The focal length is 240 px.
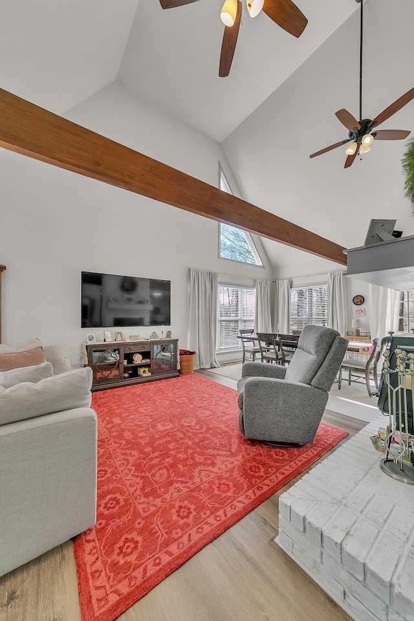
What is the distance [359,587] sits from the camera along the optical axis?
94 cm

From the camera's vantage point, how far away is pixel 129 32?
10.0 ft

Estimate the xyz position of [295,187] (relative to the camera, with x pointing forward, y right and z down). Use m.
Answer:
(4.84, 1.76, -2.42)

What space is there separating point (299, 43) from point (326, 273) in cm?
408

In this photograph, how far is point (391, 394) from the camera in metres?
1.39

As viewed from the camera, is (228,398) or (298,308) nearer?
(228,398)

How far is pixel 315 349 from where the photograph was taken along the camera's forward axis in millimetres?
2162

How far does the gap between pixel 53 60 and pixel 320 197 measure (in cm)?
436

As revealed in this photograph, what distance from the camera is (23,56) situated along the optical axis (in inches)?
81.7

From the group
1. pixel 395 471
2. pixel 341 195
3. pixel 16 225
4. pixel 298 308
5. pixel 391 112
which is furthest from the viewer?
pixel 298 308

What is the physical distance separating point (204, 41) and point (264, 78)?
1.09m

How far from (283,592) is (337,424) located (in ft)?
6.45

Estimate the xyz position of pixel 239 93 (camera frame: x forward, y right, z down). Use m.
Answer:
(4.06, 0.54, -3.60)

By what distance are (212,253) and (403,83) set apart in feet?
12.4

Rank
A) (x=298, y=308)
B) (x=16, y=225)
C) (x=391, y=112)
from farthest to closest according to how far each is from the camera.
(x=298, y=308) > (x=16, y=225) > (x=391, y=112)

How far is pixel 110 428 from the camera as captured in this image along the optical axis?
253 centimetres

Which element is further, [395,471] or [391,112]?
[391,112]

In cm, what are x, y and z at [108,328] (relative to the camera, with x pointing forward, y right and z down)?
(415, -166, 30)

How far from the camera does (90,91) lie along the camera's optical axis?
3.57 m

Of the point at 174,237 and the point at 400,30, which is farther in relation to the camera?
the point at 174,237

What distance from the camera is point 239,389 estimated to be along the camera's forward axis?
2.38 metres

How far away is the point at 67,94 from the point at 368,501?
485cm

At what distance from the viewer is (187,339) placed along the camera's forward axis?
5.17 meters
